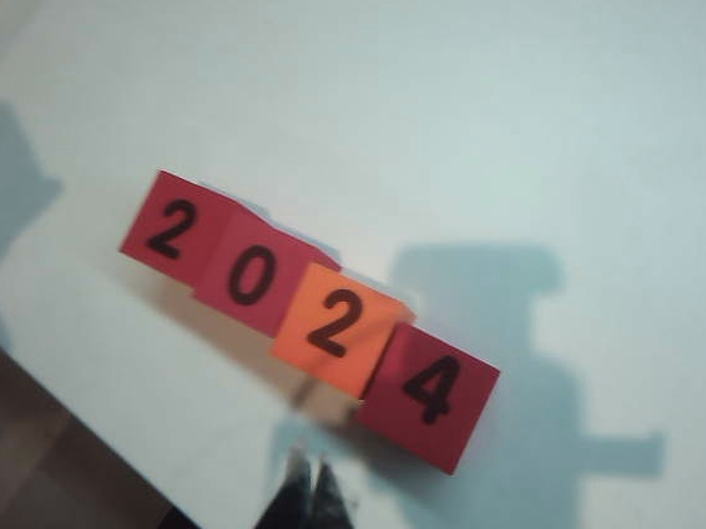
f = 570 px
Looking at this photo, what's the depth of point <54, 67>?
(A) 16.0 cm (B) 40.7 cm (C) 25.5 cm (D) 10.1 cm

B

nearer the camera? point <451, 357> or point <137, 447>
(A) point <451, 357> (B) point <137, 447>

A

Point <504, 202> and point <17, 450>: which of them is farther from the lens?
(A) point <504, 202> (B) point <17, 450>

B

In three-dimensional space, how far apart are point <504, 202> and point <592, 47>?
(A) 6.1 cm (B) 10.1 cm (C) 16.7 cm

B

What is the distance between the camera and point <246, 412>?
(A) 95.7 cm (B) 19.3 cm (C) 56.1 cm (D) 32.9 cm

D

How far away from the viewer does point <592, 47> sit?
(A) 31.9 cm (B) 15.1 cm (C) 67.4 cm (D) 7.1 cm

A

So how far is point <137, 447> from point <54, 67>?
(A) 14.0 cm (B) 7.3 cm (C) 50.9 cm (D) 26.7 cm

D

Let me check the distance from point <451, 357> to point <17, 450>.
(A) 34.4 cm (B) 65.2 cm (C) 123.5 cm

C

